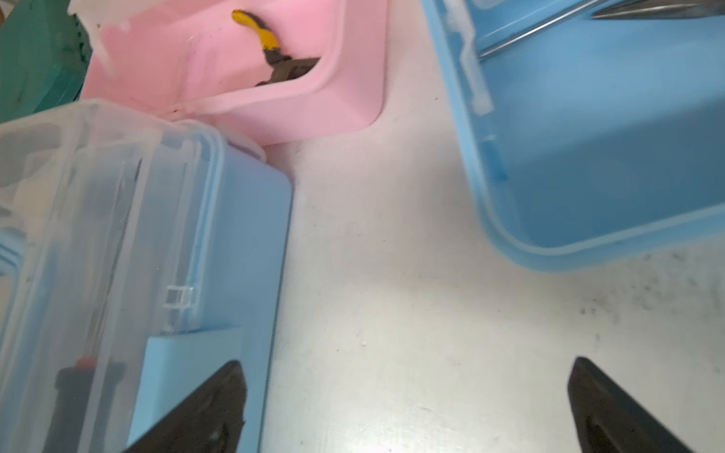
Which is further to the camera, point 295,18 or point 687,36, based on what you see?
point 295,18

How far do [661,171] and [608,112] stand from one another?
38 mm

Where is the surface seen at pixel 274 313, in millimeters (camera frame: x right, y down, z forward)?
(-61, 57, 248)

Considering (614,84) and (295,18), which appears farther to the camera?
(295,18)

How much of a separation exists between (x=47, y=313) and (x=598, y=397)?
22.3 centimetres

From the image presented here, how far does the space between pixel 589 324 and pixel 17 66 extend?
705 mm

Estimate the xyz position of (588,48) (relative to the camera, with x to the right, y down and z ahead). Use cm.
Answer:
(13.0, -9.6, 16.8)

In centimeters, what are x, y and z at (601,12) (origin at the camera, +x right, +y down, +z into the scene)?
(13.1, -10.9, 15.8)

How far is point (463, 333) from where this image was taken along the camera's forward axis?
0.18m

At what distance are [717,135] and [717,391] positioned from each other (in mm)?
107

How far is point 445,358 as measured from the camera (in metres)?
0.18

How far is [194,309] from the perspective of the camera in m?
0.19

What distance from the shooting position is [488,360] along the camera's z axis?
0.570ft

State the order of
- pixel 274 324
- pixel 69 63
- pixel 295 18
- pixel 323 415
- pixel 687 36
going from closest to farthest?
pixel 687 36
pixel 323 415
pixel 274 324
pixel 295 18
pixel 69 63

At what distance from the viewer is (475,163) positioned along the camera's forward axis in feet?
0.40

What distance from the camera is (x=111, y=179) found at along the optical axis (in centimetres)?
18.3

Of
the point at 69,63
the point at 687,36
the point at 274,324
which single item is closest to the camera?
the point at 687,36

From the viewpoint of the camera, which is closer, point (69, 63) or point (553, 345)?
point (553, 345)

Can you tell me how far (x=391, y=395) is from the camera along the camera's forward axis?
197 millimetres

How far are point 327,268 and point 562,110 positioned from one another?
173 mm

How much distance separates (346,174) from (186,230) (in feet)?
0.34

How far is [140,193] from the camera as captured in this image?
18.3 centimetres

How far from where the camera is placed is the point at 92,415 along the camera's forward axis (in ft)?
0.56
